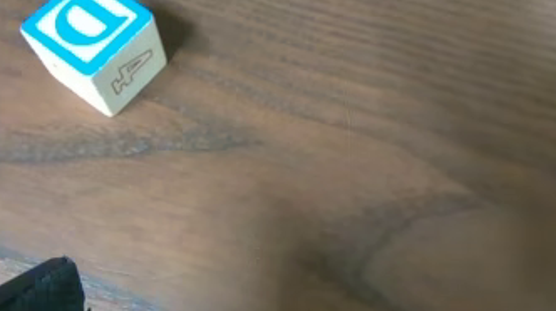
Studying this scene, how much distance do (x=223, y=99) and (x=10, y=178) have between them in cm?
7.2

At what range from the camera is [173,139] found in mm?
191

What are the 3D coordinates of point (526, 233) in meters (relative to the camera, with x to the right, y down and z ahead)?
(0.085, 0.027, 0.181)

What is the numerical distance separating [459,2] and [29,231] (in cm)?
17.7

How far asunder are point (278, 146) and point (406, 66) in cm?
5.9

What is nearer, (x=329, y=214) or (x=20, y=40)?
(x=329, y=214)

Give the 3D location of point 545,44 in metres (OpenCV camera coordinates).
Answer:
(0.109, -0.045, 0.208)

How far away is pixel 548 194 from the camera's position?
0.186 meters

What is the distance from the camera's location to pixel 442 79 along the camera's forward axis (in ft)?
0.660

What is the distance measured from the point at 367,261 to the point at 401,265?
11 millimetres

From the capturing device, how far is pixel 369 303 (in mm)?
173

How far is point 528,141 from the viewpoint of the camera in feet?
0.633

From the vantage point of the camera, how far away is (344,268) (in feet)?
0.580

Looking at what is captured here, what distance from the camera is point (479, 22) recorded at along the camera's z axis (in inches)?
8.29

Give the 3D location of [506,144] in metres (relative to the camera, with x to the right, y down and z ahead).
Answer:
(0.084, -0.004, 0.192)

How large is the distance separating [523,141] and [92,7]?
0.510 feet

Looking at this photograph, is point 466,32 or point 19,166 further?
point 466,32

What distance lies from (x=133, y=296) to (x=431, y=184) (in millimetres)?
102

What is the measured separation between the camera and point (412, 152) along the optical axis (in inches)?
7.51

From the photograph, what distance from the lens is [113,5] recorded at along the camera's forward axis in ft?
0.570
